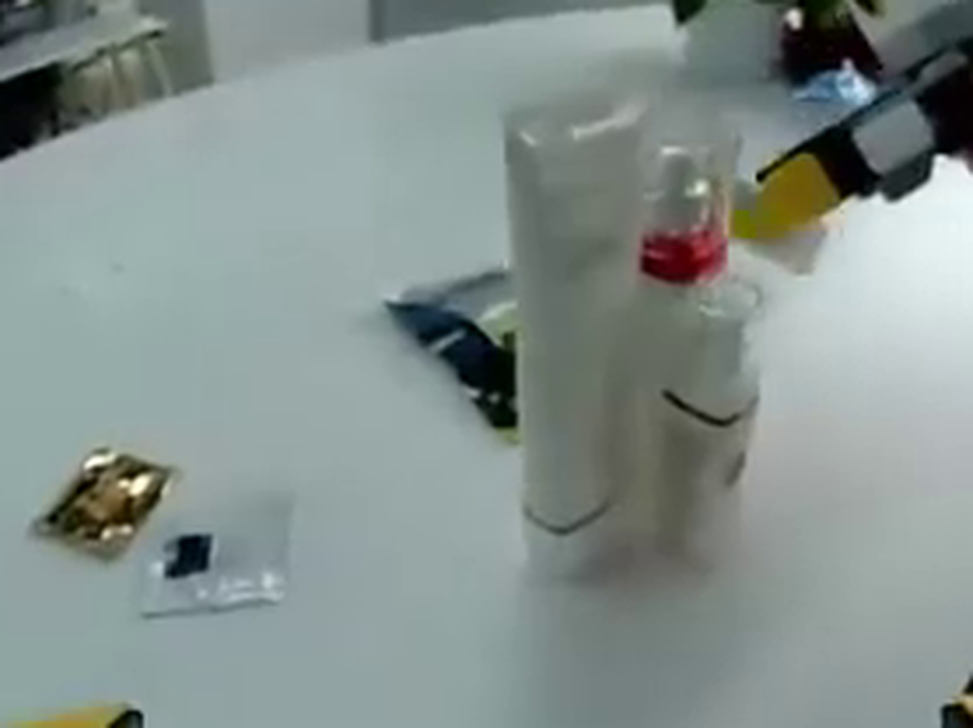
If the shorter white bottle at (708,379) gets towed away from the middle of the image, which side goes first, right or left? right
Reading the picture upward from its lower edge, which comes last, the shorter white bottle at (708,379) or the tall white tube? the tall white tube
